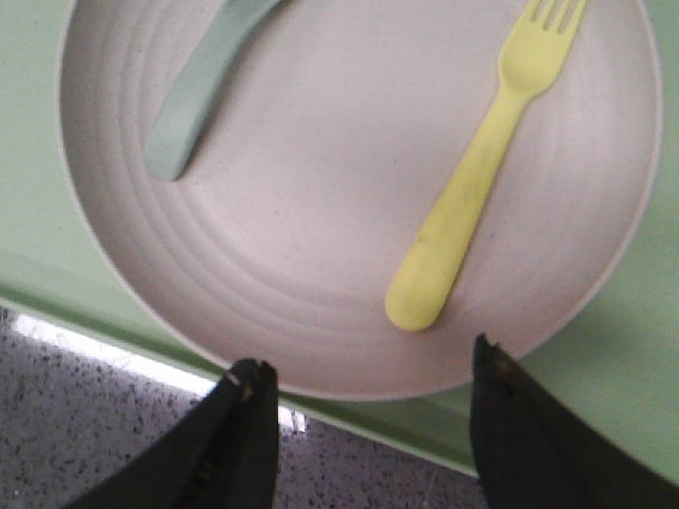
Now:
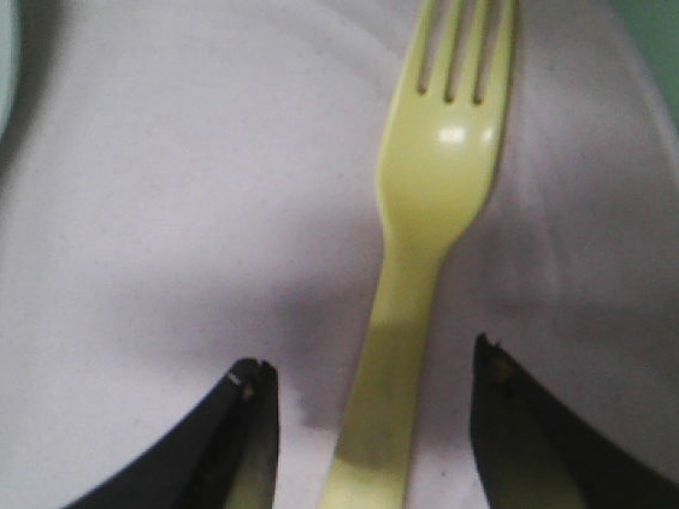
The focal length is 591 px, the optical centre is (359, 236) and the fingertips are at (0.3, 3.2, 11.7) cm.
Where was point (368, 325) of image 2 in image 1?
[472, 140]
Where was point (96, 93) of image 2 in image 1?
out of view
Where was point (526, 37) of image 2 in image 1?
[594, 6]
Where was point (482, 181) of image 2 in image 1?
[554, 71]
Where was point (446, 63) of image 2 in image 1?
[548, 10]
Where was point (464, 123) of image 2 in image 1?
[550, 41]
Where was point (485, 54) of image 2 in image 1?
[569, 11]
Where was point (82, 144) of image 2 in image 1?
out of view
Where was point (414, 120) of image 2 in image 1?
[526, 34]
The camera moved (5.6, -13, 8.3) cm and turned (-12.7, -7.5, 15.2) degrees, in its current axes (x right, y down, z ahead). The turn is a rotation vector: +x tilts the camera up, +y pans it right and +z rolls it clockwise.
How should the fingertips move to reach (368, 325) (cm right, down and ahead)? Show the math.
Same point in image 1: (472, 140)
Lens distortion: small
Without the rotation = (472, 140) rotated by (12.7, 7.5, -15.2) degrees = (514, -47)
Parallax in y = -47 - 325 = -372 px
Pixels from centre = -47 - 236 = -283 px
Depth = (focal length × move down - pixels from centre × move ahead) / parallax = (591 × (-13) - (-283) × 8.3) / (-372) = (-7683 - (-2348.9)) / (-372) = -5334.1 / (-372) = 14.3 cm
Right of the camera = (x - centre x) × depth / focal length = (368 - 359) × 14.3 / 591 = 0.2 cm
Down from the camera = (y - centre y) × depth / focal length = (325 - 236) × 14.3 / 591 = 2.2 cm
From the fingertips = (right, down, depth) - fingertips = (0.2, 2.2, 14.3) - (0.3, 3.2, 11.7) = (-0.1, -1.0, 2.6) cm
Between the fingers? no
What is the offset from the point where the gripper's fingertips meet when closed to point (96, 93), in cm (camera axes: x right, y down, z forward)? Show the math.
Same point in image 1: out of view, so can't triangulate
Depth by eye ≈ 14.2 cm
Right of the camera = (x - centre x) × depth / focal length = (96 - 359) × 14.2 / 591 = -6.3 cm
Down from the camera = (y - centre y) × depth / focal length = (93 - 236) × 14.2 / 591 = -3.4 cm
From the fingertips = (right, down, depth) - fingertips = (-6.3, -3.4, 14.2) - (0.3, 3.2, 11.7) = (-6.6, -6.6, 2.5) cm
Between the fingers? no
